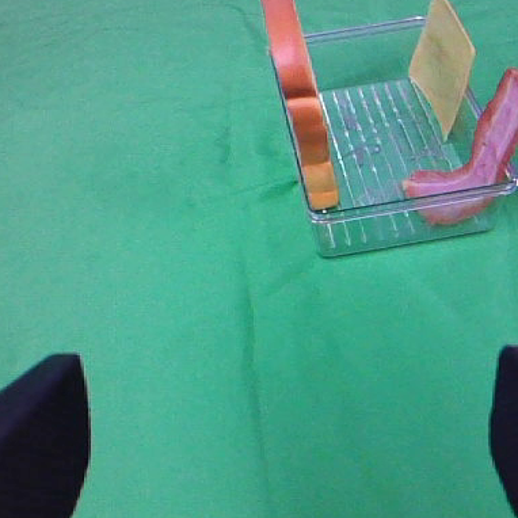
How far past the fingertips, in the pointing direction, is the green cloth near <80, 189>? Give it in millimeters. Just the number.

382

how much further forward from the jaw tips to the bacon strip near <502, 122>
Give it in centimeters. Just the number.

31.6

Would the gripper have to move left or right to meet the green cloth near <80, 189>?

left

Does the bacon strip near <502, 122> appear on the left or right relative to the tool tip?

right

